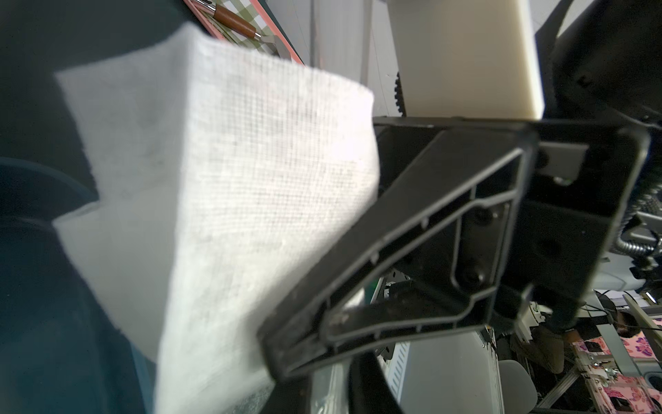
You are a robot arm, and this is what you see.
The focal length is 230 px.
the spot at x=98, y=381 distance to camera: 17 cm.
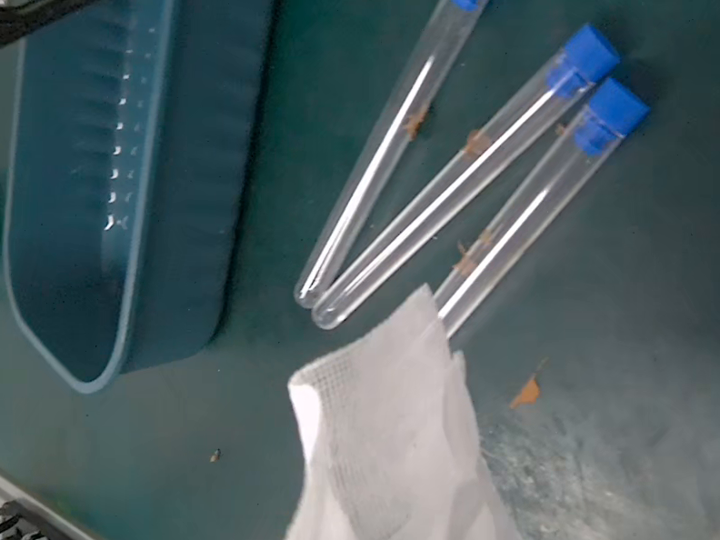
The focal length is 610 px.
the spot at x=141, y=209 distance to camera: 27 cm.
